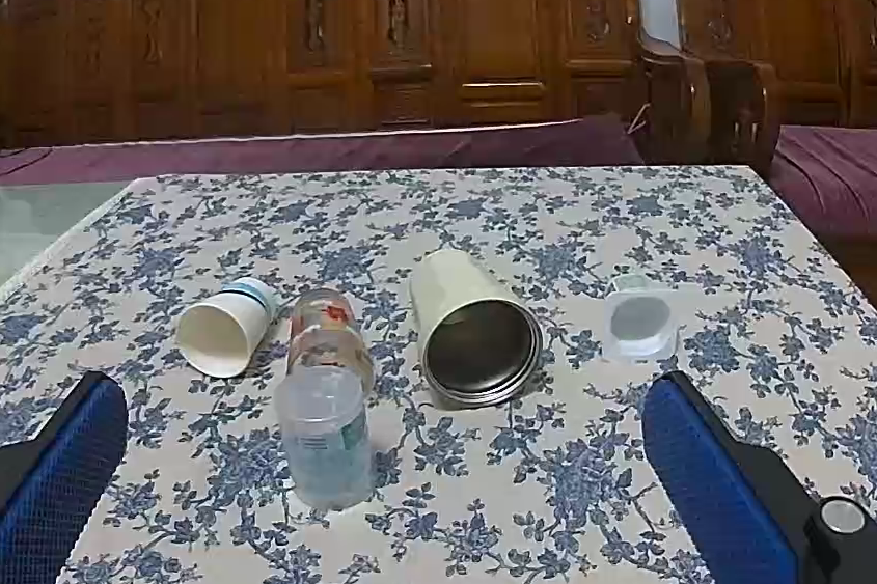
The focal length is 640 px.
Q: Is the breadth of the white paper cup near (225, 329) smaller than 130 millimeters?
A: yes
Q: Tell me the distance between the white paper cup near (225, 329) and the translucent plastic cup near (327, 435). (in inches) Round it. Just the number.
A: 7
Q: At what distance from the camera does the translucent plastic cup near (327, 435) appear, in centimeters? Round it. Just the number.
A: 36
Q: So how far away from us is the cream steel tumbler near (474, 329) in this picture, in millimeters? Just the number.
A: 495
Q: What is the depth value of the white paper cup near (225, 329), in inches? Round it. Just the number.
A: 20
